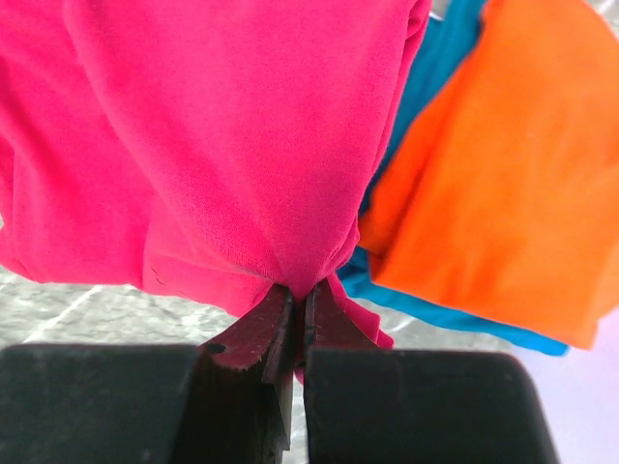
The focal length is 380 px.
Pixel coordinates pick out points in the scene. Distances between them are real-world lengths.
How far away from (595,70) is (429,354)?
11.39 inches

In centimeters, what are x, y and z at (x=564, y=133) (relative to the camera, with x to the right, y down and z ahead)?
(16.1, -6.3, 24.6)

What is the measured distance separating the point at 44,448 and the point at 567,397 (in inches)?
19.48

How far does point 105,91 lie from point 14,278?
181mm

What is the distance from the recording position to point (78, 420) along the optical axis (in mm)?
30

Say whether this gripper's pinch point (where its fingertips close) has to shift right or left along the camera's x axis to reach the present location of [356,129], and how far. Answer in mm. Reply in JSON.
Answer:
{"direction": "right", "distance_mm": 20}

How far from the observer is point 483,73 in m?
0.219

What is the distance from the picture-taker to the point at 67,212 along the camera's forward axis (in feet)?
0.654

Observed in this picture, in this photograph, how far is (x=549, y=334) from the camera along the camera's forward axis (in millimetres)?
299

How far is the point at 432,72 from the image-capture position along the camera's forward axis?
0.231 m

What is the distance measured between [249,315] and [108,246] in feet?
0.475

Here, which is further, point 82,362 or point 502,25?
point 502,25

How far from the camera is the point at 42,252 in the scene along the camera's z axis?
8.08 inches

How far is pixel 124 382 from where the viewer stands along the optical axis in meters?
0.032

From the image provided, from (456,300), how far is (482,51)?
0.523 feet

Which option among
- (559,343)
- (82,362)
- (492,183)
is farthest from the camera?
(559,343)

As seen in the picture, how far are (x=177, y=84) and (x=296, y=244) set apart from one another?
81mm

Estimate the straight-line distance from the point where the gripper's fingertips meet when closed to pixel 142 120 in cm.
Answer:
9.0

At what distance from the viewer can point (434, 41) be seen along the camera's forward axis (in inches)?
9.02

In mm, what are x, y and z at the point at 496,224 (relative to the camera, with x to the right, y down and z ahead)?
(120, -4, 254)

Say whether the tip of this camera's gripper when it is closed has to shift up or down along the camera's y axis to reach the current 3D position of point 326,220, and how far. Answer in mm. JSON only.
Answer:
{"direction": "up", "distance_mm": 22}

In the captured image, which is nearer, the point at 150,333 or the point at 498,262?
the point at 498,262

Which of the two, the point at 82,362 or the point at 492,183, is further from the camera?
the point at 492,183

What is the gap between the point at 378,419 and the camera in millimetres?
30

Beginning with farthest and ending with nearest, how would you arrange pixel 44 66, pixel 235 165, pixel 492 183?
pixel 492 183 → pixel 44 66 → pixel 235 165

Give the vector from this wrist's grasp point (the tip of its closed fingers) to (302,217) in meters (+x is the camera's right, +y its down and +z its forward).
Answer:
(0.000, -0.023, -0.018)

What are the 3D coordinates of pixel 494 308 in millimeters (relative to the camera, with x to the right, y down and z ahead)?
(129, 57, 275)
